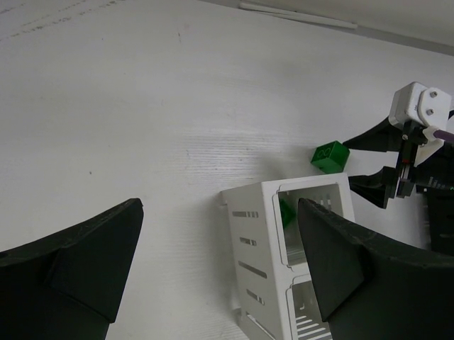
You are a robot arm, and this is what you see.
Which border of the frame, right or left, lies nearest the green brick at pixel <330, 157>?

Right.

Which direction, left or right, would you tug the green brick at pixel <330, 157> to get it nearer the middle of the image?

Left.

